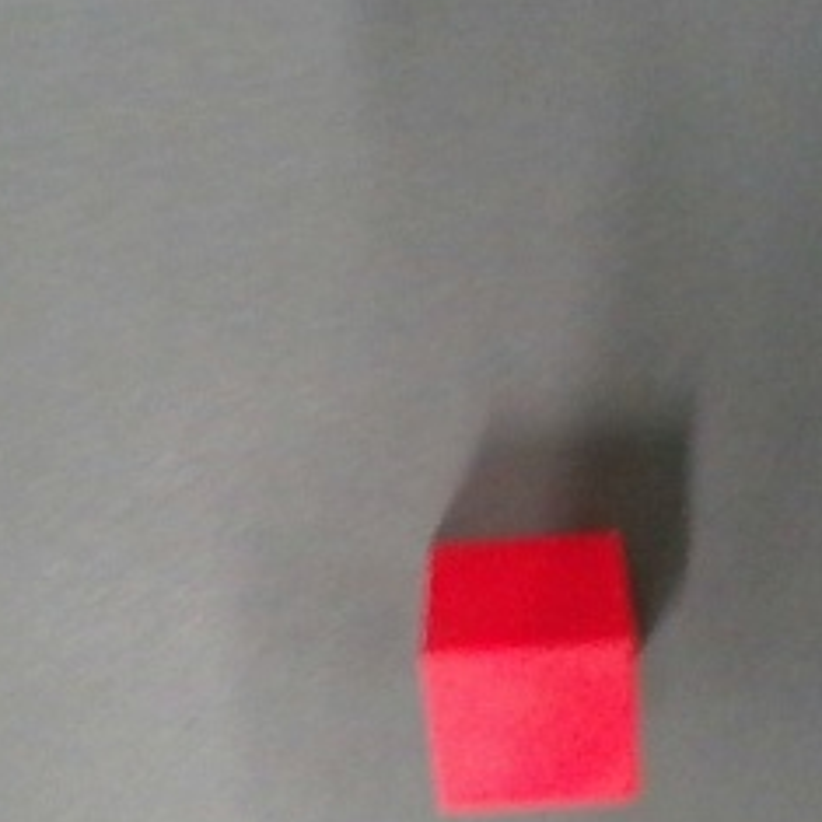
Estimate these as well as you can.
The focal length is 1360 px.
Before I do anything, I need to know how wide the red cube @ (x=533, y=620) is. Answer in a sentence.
The red cube @ (x=533, y=620) is roughly 1.4 inches across.
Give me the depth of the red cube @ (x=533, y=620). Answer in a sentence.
The distance between the lens and the red cube @ (x=533, y=620) is 9.1 inches.
